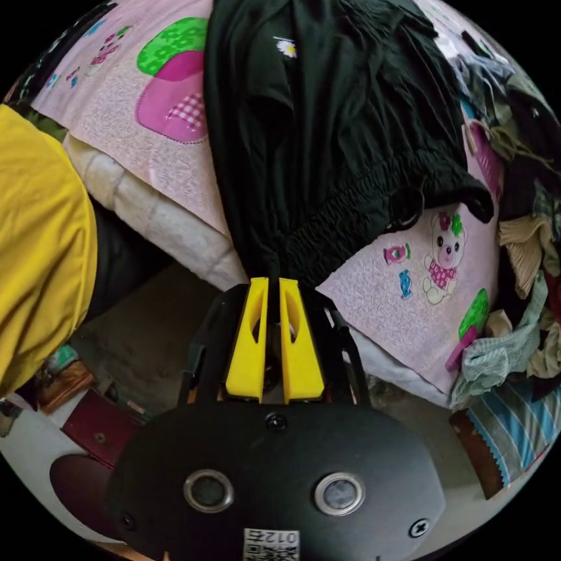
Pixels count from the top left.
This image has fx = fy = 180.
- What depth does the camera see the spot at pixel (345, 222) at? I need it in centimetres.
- Roughly 13.9 centimetres
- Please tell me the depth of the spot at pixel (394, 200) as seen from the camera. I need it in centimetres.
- Roughly 14.2 centimetres
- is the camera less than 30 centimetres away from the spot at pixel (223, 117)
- Yep
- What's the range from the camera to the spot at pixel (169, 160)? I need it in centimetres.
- Roughly 11.8 centimetres
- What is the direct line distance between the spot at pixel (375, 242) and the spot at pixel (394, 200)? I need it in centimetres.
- Roughly 4.4 centimetres
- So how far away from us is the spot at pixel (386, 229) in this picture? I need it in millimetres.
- Roughly 152 millimetres
